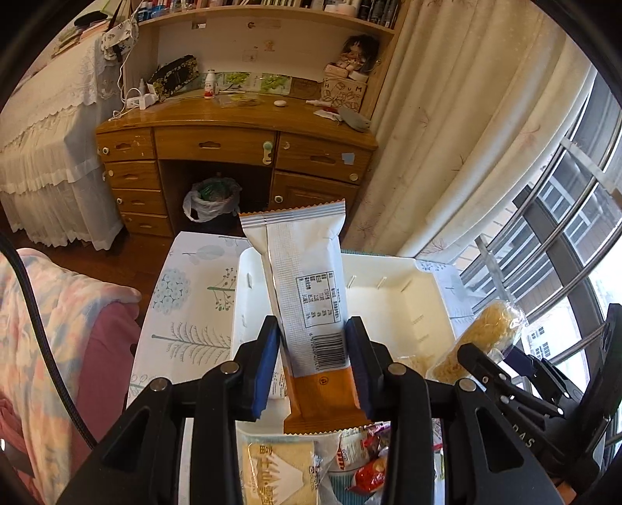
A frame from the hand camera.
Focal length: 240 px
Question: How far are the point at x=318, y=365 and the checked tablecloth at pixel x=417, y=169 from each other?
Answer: not found

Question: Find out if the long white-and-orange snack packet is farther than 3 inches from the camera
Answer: yes

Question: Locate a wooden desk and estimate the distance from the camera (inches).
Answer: x=233, y=148, 29.0 inches

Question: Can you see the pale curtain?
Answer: yes

